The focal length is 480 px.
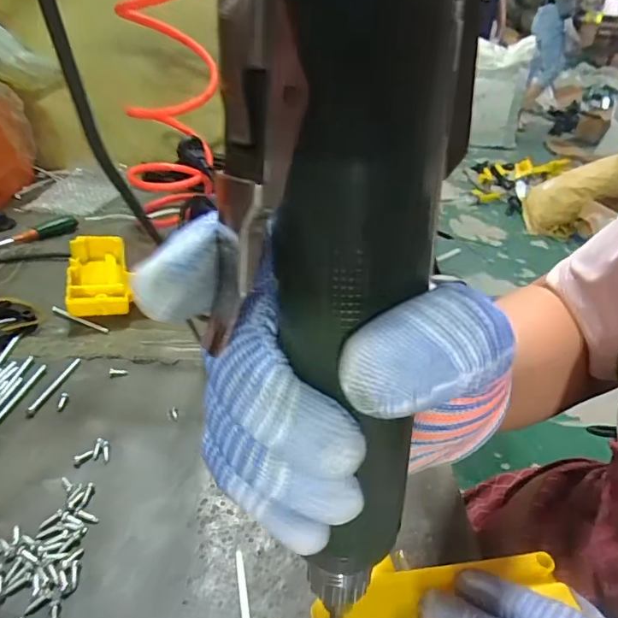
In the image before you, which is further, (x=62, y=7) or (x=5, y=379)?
(x=62, y=7)

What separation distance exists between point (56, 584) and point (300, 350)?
0.701 feet

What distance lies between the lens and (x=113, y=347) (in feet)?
1.331

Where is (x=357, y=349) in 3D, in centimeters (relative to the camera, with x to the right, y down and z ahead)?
(1.0, 0.9, 10.0)

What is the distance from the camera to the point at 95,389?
1.183 ft

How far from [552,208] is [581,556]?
267.6cm

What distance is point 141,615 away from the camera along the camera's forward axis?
0.746ft

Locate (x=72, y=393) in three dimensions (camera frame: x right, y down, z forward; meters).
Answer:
(-0.178, 0.066, 0.354)

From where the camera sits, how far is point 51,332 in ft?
1.369

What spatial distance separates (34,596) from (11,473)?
0.291 ft

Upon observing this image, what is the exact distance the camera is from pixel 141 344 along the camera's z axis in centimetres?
41.1

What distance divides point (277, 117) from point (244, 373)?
0.060 metres

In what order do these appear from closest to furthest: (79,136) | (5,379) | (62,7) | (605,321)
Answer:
(605,321) → (5,379) → (62,7) → (79,136)

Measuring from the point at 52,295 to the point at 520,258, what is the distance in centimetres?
237.4

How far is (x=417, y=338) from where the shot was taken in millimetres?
101

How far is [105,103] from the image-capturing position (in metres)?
0.686

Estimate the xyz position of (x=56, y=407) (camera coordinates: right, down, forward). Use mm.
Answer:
(-183, 73, 340)

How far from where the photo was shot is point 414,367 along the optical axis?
99 millimetres

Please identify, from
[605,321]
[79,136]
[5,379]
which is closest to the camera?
[605,321]

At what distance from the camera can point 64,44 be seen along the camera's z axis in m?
0.164

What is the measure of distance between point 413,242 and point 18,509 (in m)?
0.276

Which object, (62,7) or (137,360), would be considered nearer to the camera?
(137,360)

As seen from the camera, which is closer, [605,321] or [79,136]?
[605,321]
